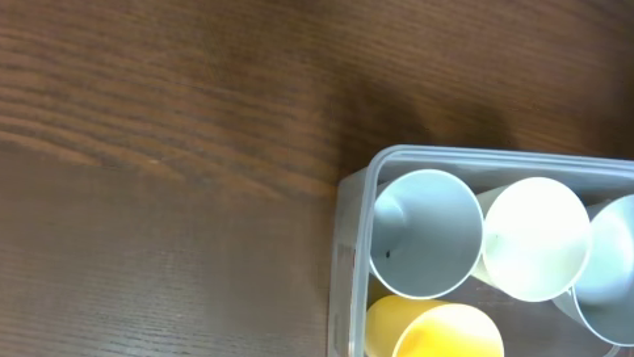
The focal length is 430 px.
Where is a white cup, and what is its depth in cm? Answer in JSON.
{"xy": [428, 214], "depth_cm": 30.3}
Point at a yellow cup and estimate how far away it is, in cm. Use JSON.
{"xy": [423, 344], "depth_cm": 32.3}
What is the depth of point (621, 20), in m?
0.373
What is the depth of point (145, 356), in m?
0.314
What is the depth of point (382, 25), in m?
0.333
